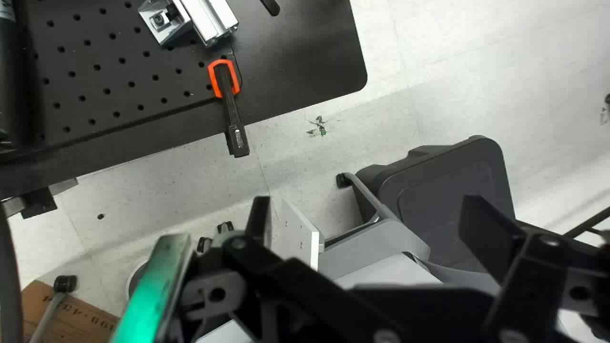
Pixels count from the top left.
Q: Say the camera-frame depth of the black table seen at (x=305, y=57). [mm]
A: Roughly 421 mm.
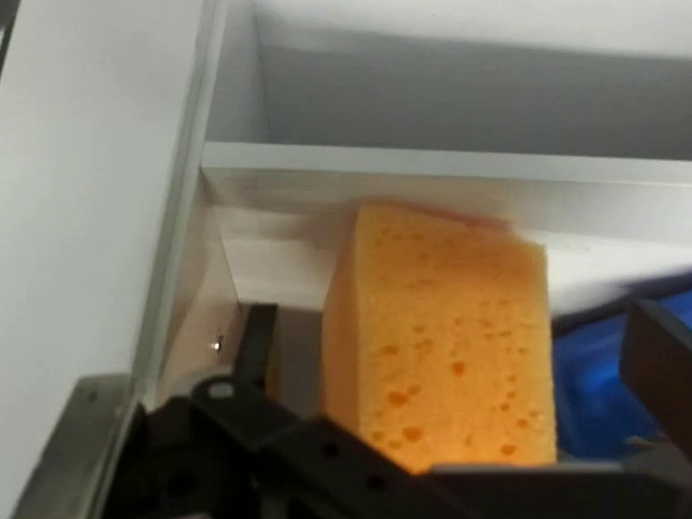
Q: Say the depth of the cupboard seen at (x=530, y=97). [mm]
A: Roughly 298 mm.
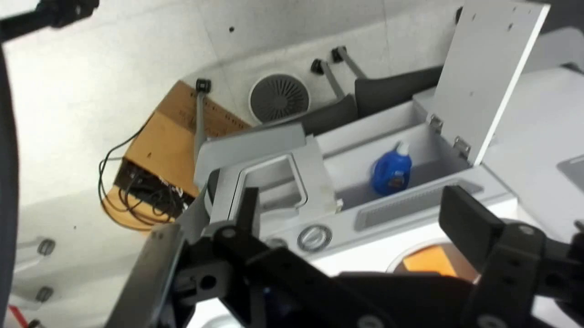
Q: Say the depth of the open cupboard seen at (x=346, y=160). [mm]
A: Roughly 723 mm.
